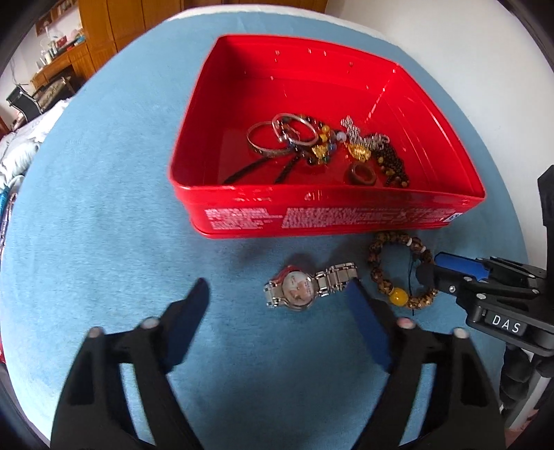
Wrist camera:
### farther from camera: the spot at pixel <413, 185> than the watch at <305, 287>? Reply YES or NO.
YES

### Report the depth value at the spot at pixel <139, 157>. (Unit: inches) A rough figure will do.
about 6in

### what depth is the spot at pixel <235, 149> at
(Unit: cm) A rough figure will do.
about 17cm

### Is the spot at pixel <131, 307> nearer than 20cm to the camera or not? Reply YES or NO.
YES

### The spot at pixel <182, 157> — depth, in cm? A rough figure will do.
about 10cm

